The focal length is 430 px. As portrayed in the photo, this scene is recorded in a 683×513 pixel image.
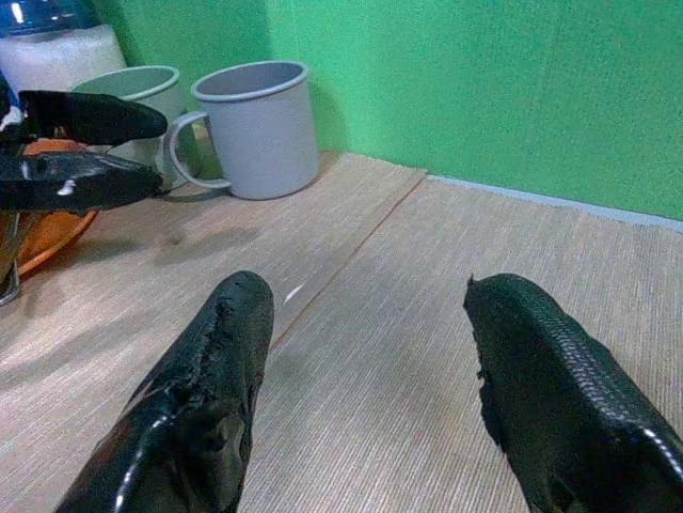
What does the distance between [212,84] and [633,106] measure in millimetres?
290

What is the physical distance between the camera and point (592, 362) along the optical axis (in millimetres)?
63

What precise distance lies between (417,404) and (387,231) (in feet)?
0.44

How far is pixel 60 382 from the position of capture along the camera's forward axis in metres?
0.22

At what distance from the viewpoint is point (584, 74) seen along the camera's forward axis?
26.4 centimetres

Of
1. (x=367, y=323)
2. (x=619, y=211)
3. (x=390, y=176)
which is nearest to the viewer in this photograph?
(x=367, y=323)

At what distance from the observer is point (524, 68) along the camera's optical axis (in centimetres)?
27.9

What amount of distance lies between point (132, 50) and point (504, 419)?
0.51 meters

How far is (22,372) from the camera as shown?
0.23 meters

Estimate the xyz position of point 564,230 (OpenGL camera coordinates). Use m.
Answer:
(0.149, 0.014, -0.289)

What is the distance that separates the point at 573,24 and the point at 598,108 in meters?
0.05

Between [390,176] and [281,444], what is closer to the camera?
[281,444]

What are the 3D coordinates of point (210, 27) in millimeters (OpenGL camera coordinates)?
(-118, 201, -387)

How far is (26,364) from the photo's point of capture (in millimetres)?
232

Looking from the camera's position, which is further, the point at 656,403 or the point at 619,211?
the point at 619,211

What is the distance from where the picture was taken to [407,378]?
209mm

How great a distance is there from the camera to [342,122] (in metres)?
0.38

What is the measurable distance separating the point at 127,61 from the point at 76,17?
63 millimetres

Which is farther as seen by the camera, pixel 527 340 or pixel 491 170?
pixel 491 170

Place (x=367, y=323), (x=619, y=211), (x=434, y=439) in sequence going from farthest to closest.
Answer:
1. (x=619, y=211)
2. (x=367, y=323)
3. (x=434, y=439)

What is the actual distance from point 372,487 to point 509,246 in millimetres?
176

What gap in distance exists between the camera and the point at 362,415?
0.644 ft

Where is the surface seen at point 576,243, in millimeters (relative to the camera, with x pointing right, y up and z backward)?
(152, 5, -278)
